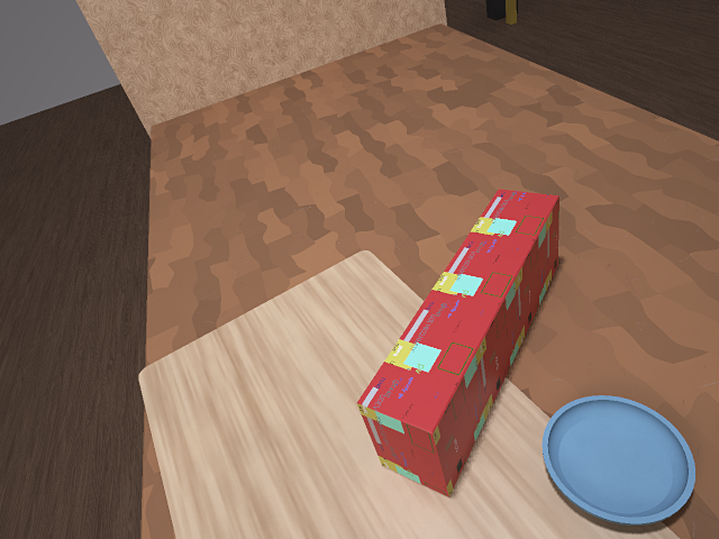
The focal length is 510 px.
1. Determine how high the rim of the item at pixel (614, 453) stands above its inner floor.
about 0.3 inches
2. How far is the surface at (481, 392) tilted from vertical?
about 0 deg
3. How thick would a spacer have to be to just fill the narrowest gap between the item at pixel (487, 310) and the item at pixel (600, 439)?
about 1.4 inches
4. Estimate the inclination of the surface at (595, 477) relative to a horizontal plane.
about 0 deg
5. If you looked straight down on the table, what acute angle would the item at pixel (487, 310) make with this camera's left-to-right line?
about 58 deg
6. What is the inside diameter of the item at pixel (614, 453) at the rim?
about 2.6 inches
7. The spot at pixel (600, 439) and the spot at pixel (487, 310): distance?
about 3.7 inches
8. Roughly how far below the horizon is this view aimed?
about 39 deg
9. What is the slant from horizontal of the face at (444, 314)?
about 0 deg
